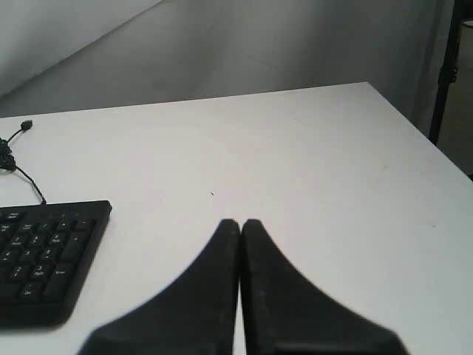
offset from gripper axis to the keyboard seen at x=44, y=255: Left by 7 inches / down by 5 inches.
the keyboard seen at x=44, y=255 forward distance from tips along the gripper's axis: 7 inches.
